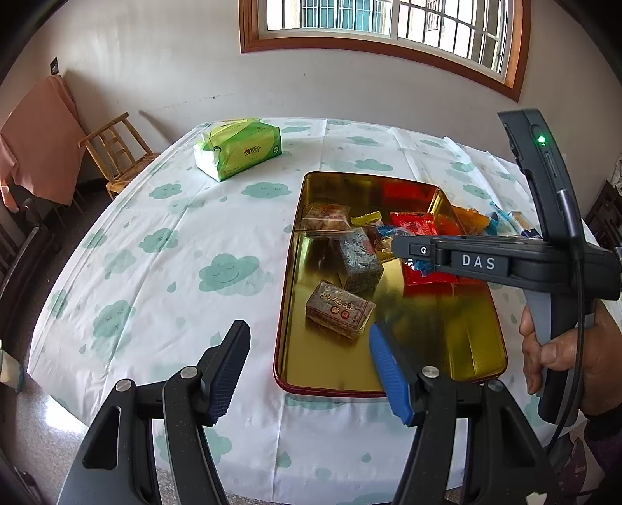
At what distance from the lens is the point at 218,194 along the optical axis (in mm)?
327

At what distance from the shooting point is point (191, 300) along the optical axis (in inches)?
8.51

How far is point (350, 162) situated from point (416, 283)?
0.865 ft

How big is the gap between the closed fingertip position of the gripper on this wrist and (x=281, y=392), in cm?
7.8

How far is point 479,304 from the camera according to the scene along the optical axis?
178mm

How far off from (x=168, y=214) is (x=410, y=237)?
318 millimetres

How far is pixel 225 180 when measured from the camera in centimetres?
35.2

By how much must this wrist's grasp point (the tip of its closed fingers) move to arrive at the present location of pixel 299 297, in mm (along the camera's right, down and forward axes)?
(-10, -4, 91)

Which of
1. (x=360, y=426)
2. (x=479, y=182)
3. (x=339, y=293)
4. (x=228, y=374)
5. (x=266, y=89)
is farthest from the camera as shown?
(x=266, y=89)

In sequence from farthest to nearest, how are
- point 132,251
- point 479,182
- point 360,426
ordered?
point 479,182 → point 132,251 → point 360,426

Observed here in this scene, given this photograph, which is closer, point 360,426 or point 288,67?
point 360,426

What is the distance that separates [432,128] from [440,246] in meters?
1.319

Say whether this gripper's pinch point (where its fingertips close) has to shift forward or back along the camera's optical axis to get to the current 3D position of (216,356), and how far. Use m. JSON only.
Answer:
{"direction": "back", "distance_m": 0.046}

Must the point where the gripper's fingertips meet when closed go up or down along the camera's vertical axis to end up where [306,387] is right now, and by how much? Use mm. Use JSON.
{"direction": "down", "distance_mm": 38}

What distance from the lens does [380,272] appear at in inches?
8.33

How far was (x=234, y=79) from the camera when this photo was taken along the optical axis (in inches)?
37.46

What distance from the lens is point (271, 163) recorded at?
15.08 inches

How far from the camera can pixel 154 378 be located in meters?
0.163

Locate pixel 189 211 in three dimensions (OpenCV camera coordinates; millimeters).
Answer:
(-171, -74, 304)

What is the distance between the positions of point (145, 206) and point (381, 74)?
3.894 feet

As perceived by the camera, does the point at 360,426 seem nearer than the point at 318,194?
Yes

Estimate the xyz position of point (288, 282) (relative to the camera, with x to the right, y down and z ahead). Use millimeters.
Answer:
(-16, 14, 176)

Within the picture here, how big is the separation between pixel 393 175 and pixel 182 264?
0.347m

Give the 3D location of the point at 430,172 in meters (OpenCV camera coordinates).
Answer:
(0.228, -0.173, 0.388)

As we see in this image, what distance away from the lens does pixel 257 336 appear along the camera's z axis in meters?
0.197

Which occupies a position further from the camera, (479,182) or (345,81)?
(345,81)

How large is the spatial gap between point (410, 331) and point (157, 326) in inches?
9.54
